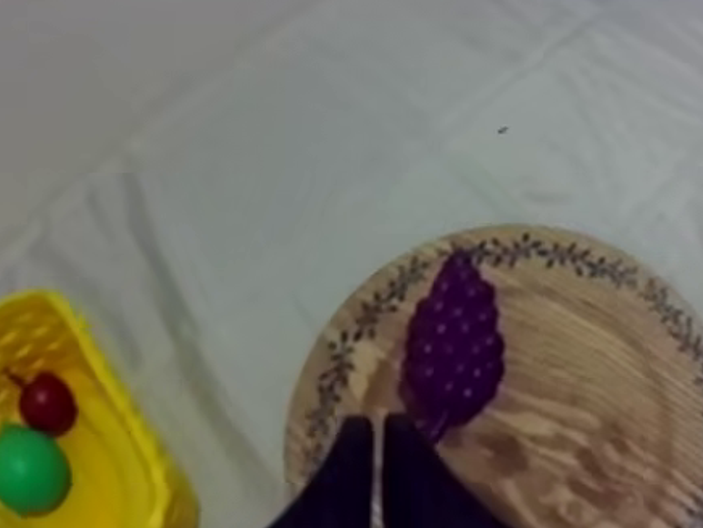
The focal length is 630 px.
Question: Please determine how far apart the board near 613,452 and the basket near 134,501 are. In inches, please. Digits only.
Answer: 14.1

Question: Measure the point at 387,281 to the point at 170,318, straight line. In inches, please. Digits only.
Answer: 7.5

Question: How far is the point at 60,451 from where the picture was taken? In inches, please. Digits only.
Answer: 17.9

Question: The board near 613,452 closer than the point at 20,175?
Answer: Yes

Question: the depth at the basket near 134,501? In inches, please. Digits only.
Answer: 17.4

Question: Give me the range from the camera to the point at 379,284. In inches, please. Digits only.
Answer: 19.1

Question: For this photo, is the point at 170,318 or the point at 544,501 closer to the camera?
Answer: point at 544,501

